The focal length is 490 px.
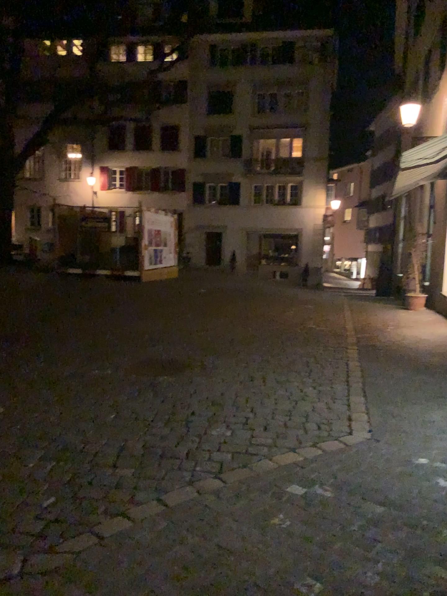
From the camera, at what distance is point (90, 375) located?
4.98m

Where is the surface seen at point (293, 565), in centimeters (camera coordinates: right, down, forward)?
(32, 122, 220)

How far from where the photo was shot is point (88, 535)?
242cm

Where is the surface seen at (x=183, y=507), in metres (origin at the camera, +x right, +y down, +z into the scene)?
(-0.21, 1.16, 2.66)

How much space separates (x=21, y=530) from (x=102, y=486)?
529 mm

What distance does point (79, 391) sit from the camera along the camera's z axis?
14.7 ft

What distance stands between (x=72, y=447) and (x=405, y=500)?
84.4 inches

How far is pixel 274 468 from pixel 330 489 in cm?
40

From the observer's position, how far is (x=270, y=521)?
8.31 ft

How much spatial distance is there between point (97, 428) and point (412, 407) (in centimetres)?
257

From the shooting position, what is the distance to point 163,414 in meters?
4.02

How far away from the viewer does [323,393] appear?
4551 millimetres

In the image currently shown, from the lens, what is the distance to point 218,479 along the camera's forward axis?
2.96 metres

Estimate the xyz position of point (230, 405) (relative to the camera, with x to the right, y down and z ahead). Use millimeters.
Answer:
(68, 979, 4258)

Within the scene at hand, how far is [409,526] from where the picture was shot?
2.48 meters

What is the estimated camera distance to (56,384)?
4656mm
